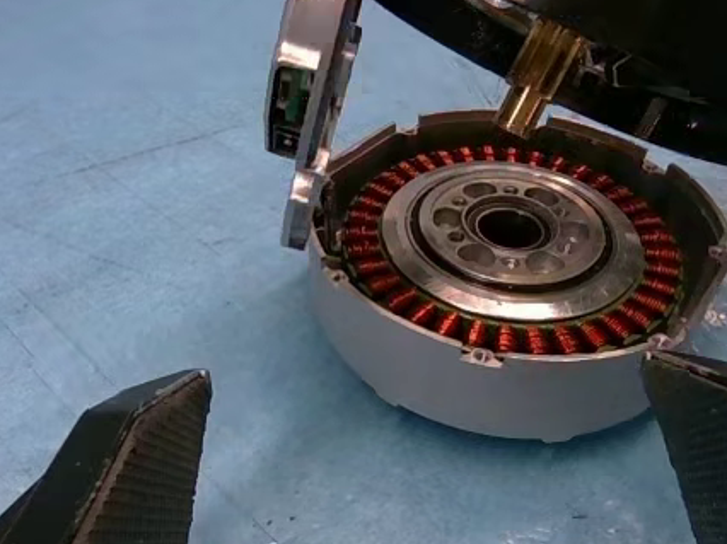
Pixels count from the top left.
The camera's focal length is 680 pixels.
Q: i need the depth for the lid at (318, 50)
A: 9.7 centimeters
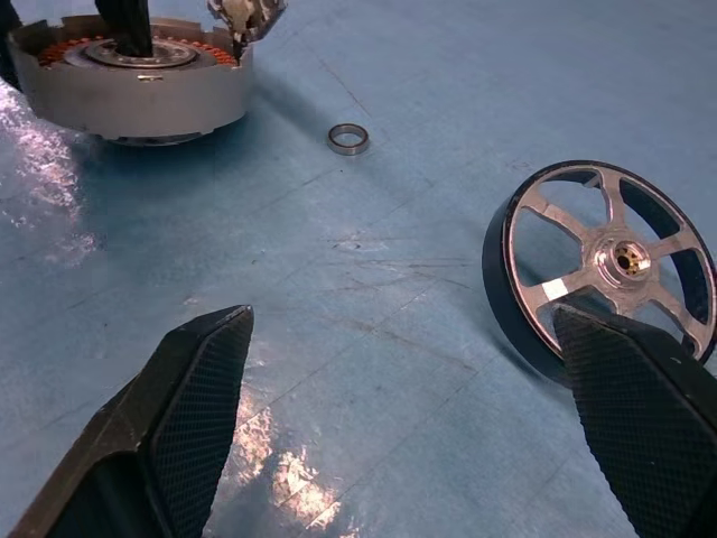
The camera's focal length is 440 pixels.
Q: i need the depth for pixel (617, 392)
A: 7.8 centimeters
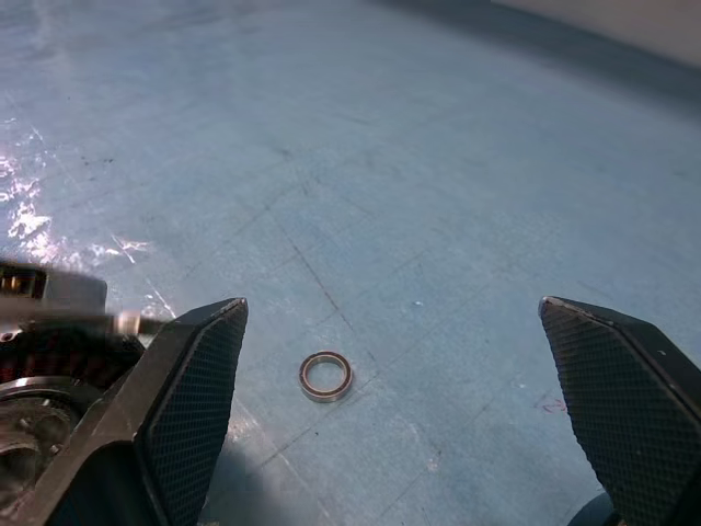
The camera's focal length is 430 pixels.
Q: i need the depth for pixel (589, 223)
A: 24.6 centimeters
